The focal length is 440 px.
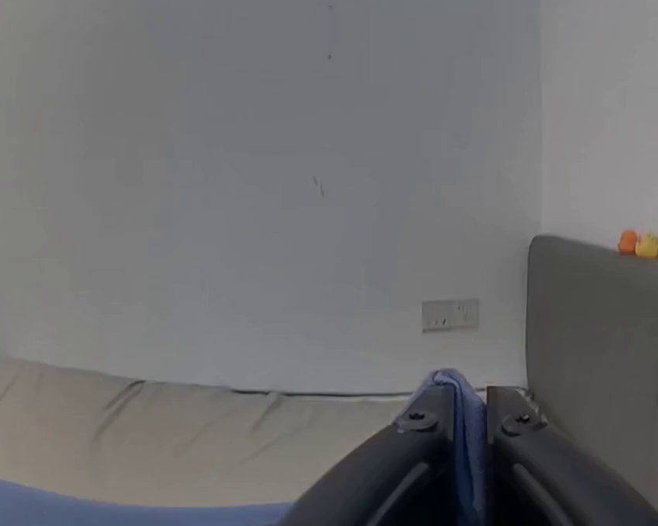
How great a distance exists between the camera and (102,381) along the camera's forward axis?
4.690ft

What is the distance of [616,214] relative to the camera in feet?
2.580

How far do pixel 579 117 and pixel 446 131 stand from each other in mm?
419

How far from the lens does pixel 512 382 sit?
1.335m

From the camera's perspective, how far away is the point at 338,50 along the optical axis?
1.252 meters

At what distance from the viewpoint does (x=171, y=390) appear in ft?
4.606

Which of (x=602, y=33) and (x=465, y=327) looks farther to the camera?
(x=465, y=327)

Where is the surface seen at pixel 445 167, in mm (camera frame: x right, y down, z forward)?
(341, -285, 1265)

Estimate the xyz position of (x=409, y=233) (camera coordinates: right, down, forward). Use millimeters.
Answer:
(238, -89, 1306)

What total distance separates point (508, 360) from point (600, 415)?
57.5 centimetres

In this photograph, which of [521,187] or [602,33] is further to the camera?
[521,187]

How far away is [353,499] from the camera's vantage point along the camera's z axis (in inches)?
2.76

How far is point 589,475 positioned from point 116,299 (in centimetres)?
158.7

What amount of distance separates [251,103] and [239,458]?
38.74 inches

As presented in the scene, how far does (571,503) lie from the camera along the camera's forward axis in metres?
0.058

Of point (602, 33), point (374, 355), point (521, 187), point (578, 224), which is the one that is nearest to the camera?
point (602, 33)

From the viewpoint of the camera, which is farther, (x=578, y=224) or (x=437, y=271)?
(x=437, y=271)

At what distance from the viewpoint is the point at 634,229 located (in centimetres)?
71.6

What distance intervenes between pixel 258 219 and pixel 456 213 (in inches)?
23.64

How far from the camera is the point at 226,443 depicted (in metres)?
1.111

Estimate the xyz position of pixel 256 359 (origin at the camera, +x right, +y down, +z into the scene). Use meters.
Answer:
(-0.240, 0.305, 1.416)

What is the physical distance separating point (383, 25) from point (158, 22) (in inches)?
30.01

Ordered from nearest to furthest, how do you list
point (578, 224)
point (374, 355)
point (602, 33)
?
point (602, 33)
point (578, 224)
point (374, 355)
